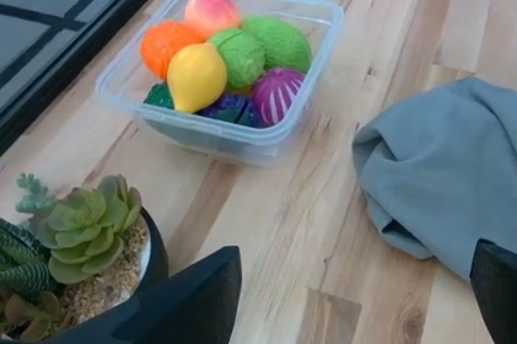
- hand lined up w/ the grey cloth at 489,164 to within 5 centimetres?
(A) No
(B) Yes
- (A) No
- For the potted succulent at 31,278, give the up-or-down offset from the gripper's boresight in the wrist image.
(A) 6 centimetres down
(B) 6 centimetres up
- (A) 6 centimetres down
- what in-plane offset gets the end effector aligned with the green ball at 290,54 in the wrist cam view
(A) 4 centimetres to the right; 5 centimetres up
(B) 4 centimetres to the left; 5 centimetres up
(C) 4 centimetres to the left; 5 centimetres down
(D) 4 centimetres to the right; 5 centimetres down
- (B) 4 centimetres to the left; 5 centimetres up
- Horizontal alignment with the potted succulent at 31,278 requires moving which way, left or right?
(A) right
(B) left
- (B) left
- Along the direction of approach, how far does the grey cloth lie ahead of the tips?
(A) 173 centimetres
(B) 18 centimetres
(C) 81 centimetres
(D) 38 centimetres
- (B) 18 centimetres
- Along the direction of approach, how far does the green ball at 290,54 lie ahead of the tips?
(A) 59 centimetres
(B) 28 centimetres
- (B) 28 centimetres
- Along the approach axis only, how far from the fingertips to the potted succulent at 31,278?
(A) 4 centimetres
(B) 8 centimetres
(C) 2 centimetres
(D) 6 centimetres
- (B) 8 centimetres
